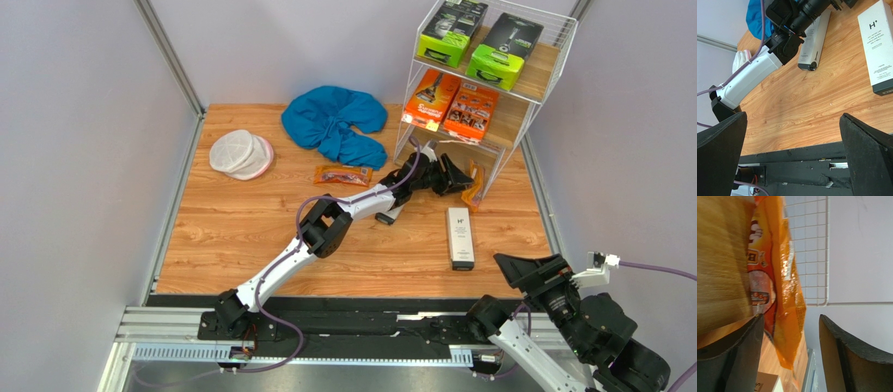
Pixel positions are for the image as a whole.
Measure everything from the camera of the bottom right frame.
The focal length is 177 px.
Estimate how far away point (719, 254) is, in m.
0.122
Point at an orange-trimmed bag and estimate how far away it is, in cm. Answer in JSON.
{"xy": [779, 289], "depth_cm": 15.1}
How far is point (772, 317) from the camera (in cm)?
16.1
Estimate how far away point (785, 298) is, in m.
0.154
